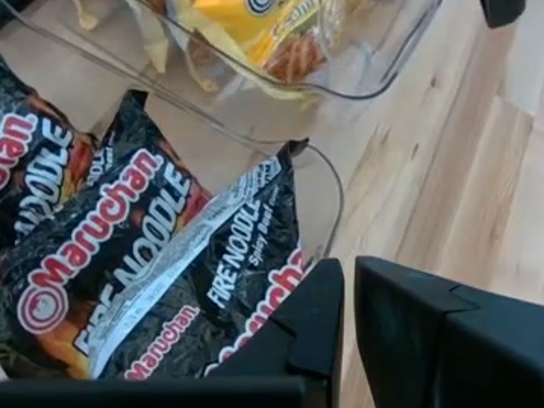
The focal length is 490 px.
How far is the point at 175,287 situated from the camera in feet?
0.649

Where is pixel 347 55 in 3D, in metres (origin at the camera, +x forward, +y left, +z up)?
(0.424, -0.067, 0.130)

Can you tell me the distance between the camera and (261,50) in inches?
12.58

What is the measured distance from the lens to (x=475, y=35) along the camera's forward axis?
474 millimetres

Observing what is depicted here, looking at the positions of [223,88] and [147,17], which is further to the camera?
[223,88]

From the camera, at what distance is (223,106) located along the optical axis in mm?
374

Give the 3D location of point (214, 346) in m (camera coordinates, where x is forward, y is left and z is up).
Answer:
(0.189, 0.022, -0.054)

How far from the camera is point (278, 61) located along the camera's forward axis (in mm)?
328

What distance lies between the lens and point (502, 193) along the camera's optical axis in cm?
40.2

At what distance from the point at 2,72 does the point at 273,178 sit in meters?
0.142

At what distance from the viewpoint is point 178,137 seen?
14.00 inches

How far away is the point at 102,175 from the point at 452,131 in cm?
29.9

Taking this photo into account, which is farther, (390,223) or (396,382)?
(390,223)

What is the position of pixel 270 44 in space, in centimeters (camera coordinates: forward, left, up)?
(32.0, 0.1, 10.4)

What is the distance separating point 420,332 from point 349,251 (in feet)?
0.932

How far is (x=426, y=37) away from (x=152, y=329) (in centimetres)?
39.2

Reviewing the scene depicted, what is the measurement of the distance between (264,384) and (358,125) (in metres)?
0.376

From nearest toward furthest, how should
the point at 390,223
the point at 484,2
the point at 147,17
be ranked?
the point at 484,2, the point at 147,17, the point at 390,223

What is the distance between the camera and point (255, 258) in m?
0.212

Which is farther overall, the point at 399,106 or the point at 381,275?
the point at 399,106

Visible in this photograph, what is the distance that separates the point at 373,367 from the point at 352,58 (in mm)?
376

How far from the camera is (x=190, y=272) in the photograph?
20.4 centimetres

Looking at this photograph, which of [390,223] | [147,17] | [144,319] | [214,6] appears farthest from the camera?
[390,223]
